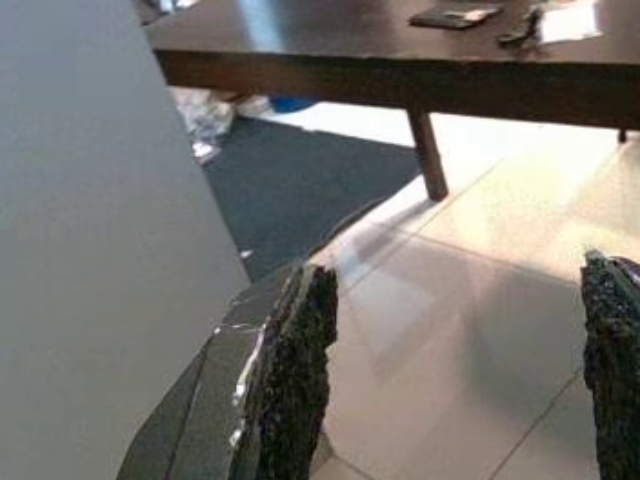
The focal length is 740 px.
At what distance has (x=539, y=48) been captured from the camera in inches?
26.88

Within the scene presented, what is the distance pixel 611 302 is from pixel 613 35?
0.64m

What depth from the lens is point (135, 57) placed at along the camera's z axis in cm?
88.5

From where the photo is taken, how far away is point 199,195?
978 mm

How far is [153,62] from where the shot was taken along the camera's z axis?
90.0 cm

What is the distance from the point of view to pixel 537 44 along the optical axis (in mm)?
692

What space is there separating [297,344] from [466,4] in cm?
81.4

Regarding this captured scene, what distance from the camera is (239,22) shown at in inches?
41.87

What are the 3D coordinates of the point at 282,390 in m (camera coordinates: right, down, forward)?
(-0.004, 0.017, 0.089)

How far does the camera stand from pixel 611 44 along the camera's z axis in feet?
2.11

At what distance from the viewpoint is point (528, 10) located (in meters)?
0.78

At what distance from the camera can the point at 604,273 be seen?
0.354ft

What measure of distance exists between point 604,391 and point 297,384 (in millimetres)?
42

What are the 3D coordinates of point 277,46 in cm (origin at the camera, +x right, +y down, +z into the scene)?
(-5.4, -23.9, 90.6)

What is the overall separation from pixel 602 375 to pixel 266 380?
4.8 cm

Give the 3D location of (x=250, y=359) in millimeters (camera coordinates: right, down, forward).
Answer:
(-8, 13, 85)
